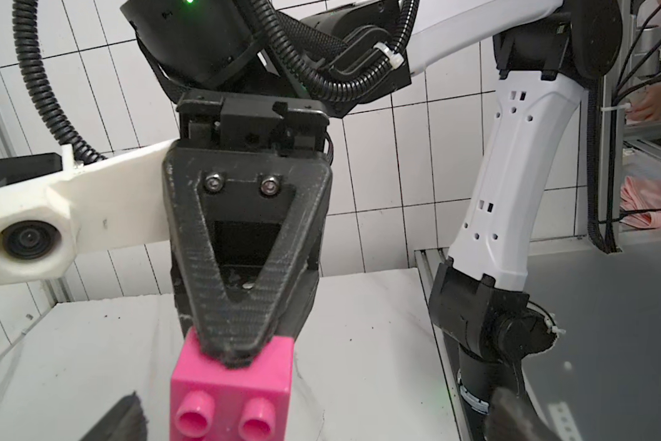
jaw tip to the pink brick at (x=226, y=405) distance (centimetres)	2.5
